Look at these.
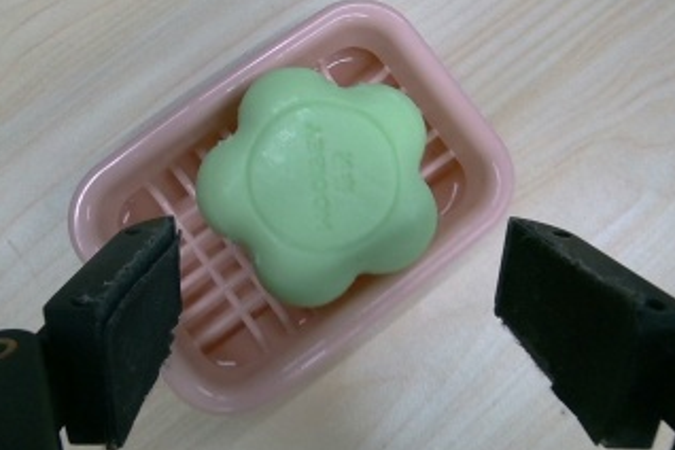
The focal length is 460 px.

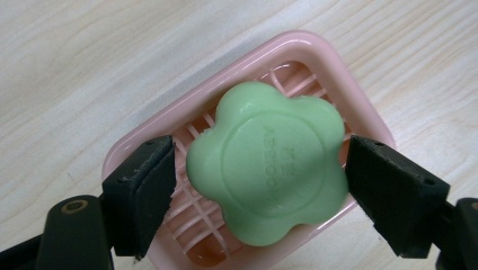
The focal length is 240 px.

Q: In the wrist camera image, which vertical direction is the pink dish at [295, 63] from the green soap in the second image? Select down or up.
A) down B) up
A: B
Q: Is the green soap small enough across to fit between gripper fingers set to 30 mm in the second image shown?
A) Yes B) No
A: B
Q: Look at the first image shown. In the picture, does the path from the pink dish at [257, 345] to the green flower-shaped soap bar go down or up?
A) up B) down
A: A
